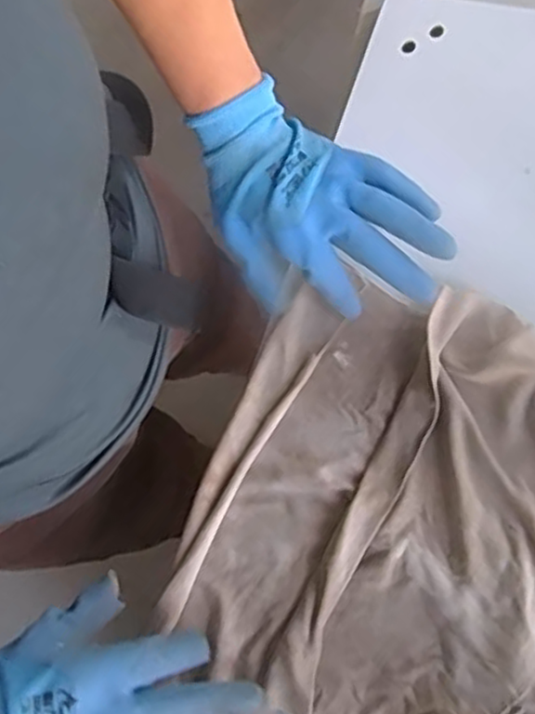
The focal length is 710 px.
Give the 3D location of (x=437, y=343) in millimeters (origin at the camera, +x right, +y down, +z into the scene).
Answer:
(118, -9, 492)

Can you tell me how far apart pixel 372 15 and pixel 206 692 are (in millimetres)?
543

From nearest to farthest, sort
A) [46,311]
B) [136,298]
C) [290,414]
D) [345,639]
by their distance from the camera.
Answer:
[46,311] < [136,298] < [345,639] < [290,414]

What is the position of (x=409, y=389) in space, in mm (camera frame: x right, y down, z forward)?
(99, 22, 495)

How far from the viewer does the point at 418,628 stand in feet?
1.534

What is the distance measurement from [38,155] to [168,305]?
194mm

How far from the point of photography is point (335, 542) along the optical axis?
0.479 m

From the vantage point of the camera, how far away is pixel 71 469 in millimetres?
448

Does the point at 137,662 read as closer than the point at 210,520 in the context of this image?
Yes

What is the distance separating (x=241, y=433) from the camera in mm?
521

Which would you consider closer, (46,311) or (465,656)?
(46,311)

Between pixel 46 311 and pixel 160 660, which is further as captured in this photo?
pixel 160 660

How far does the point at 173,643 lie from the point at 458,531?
201 mm

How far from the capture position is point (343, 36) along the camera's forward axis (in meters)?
1.660

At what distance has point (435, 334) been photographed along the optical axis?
1.618ft

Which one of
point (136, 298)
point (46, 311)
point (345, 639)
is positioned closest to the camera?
point (46, 311)

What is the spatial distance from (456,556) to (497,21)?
40.7 centimetres

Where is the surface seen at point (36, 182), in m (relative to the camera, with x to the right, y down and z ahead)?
(-0.082, -0.062, 0.252)

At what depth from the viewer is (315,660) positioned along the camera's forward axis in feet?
1.535

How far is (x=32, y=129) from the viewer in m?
0.244

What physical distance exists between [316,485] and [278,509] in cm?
3.3

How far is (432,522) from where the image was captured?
47.8cm

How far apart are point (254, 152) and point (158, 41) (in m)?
0.088
